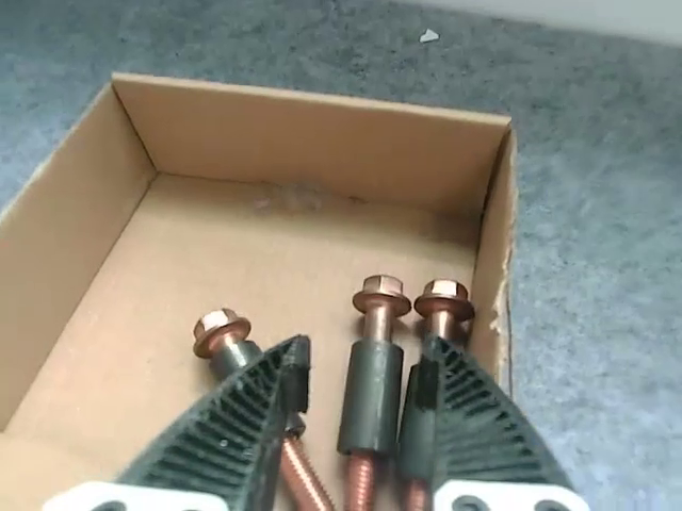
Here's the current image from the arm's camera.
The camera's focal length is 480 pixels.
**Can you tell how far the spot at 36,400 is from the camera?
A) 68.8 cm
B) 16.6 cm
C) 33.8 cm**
B

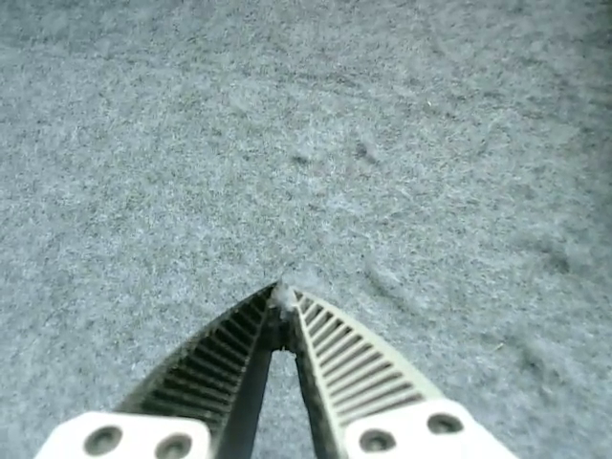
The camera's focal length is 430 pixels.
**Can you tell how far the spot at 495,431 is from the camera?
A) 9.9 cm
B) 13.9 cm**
B

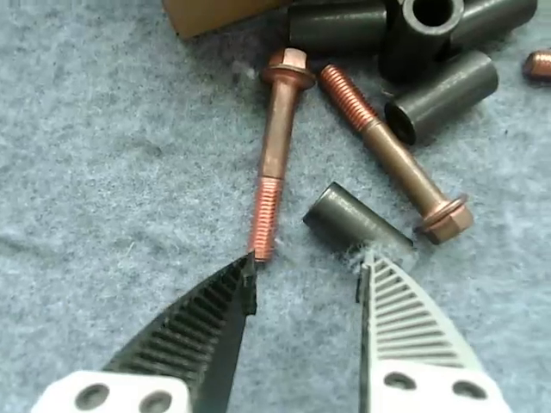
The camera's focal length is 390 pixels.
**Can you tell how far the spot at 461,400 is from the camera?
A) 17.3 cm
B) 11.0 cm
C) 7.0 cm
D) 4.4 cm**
C

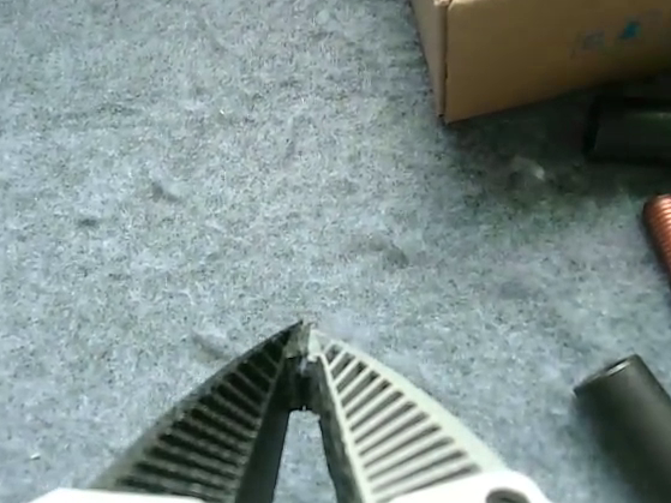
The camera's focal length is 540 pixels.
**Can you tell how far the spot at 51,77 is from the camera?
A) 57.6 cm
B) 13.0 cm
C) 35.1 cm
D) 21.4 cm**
D

